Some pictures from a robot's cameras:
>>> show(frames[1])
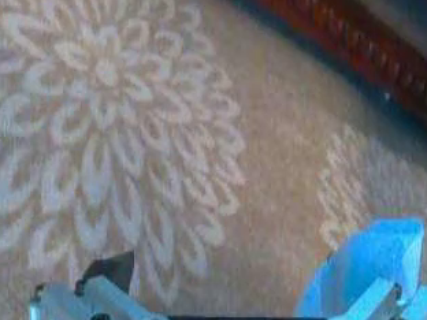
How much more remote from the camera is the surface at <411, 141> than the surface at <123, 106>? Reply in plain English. It's 49.7 centimetres farther away.
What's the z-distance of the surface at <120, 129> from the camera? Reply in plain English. Somewhere near 54.7 centimetres.
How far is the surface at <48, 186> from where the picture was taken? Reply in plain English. 46.4 centimetres from the camera.
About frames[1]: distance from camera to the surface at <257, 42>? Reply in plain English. Looks like 80.4 centimetres.
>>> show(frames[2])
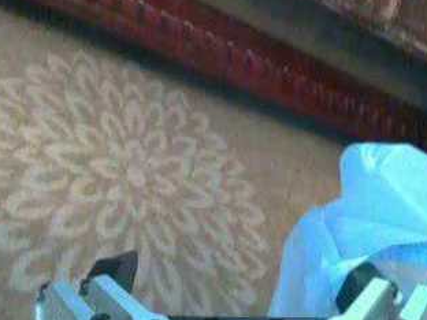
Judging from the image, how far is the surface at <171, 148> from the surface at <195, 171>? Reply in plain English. 4.8 centimetres
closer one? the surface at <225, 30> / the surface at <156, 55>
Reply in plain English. The surface at <225, 30> is nearer.
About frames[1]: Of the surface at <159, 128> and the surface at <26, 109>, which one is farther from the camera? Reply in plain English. The surface at <159, 128> is further away.
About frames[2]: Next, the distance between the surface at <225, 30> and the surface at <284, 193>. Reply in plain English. It's about 25.2 centimetres.
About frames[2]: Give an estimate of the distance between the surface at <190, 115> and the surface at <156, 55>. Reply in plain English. Somewhere around 12.7 centimetres.
